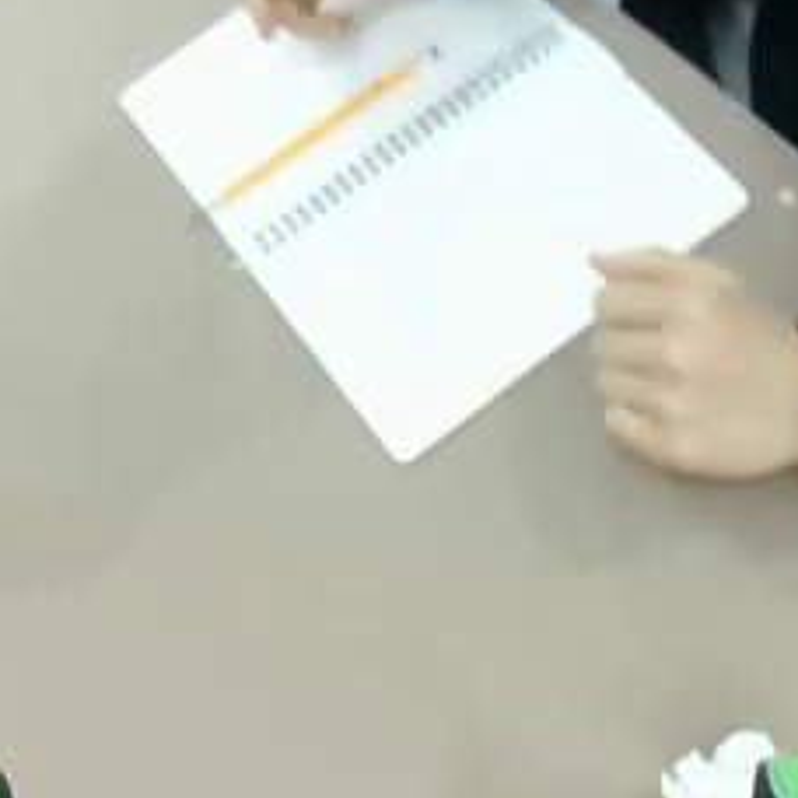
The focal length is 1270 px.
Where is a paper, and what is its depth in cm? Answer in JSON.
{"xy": [418, 176], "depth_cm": 61.6}
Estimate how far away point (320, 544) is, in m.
0.57
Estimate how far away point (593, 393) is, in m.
0.57
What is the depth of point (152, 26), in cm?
67.3
